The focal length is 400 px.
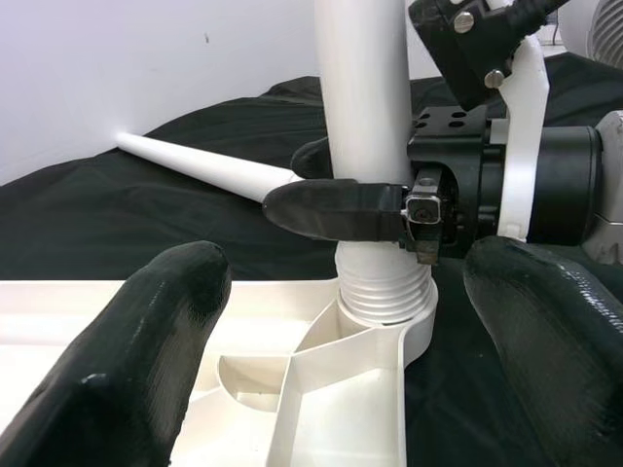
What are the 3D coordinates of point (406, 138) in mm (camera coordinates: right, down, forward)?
(39, -41, 162)

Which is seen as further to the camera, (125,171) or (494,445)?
(125,171)

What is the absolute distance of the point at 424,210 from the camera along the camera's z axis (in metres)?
0.141

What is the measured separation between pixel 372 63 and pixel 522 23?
0.053 metres

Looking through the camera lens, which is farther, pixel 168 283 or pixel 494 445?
pixel 494 445

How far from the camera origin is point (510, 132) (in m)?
0.133

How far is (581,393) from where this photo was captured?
0.061 m

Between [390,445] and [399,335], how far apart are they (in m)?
0.051

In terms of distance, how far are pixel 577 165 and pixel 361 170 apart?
0.078 m

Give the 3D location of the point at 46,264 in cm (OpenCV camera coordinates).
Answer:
(-24.3, 2.4, 36.1)

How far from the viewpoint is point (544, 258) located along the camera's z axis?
0.075 meters

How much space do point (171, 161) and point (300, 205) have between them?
35.0 centimetres

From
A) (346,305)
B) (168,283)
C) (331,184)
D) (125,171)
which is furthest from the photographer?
(125,171)

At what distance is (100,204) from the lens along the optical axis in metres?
0.438

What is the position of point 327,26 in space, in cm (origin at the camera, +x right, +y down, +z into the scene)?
(0.6, -8.0, 14.9)

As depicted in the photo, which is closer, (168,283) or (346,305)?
(168,283)

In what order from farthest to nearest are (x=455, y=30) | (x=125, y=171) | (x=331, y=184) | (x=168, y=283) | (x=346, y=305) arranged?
(x=125, y=171) > (x=346, y=305) > (x=331, y=184) > (x=455, y=30) > (x=168, y=283)

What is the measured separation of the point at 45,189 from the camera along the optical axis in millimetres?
485

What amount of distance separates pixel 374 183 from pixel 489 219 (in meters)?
0.044

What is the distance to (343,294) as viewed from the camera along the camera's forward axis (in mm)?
215

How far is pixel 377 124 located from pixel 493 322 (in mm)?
95

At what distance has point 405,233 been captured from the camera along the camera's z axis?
0.151 metres

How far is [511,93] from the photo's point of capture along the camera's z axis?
0.410 feet
